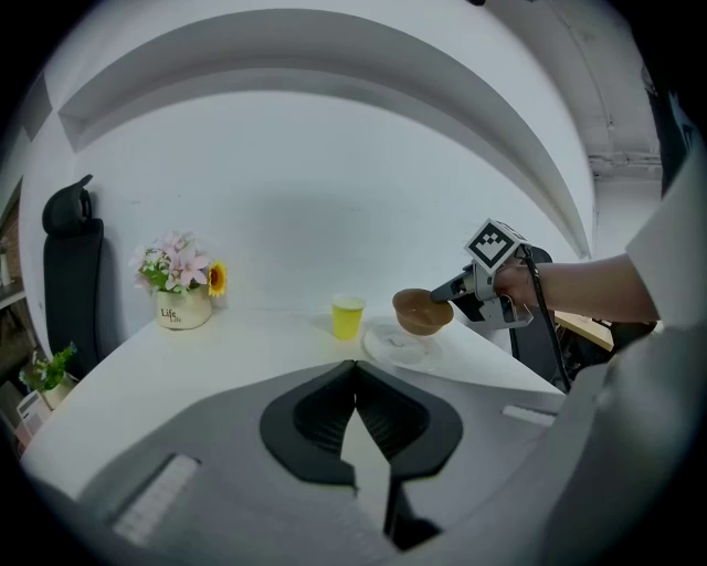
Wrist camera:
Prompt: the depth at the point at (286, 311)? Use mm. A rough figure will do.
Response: 403

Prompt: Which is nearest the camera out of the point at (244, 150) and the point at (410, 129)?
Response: point at (244, 150)

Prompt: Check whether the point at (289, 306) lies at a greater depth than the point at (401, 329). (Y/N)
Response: Y.

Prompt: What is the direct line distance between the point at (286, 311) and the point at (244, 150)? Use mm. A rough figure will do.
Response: 402

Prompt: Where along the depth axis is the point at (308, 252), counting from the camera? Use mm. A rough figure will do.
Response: 386

